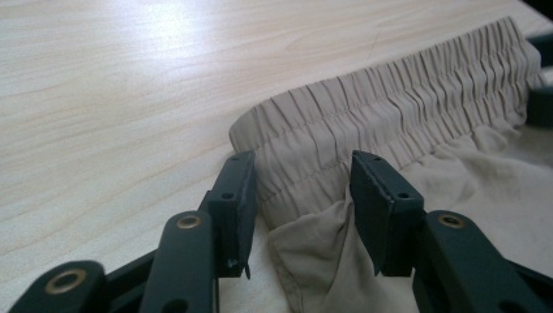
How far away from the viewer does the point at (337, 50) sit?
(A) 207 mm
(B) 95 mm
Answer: (A)
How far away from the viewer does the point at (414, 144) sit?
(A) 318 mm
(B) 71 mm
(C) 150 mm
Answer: (C)
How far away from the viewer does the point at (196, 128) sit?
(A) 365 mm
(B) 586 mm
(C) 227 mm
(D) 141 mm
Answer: (D)
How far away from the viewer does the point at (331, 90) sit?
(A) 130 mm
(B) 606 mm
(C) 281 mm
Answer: (A)
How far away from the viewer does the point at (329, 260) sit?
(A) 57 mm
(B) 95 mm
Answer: (B)
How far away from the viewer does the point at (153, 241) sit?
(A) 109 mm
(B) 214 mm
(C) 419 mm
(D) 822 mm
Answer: (A)
